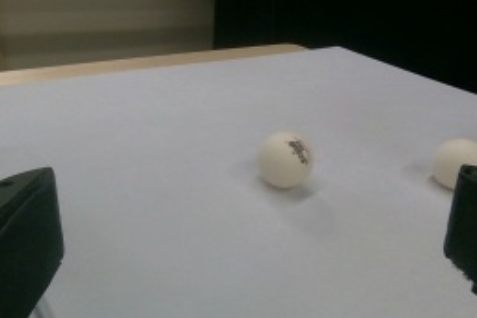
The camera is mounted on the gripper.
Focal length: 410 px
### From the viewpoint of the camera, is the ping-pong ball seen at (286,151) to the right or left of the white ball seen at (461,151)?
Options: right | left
left

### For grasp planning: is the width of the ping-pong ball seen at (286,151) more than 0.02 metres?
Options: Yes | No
Yes

